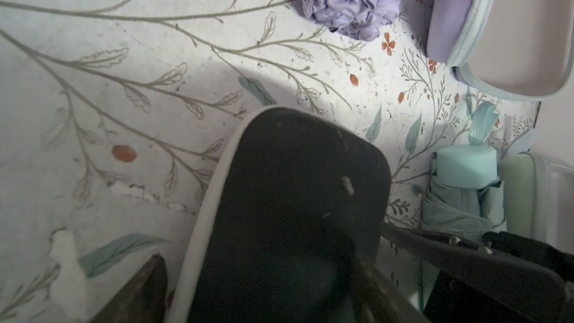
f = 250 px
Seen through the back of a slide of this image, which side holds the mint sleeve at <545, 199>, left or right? left
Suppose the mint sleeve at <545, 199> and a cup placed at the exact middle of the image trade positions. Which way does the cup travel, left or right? right
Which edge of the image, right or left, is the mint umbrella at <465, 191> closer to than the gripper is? right
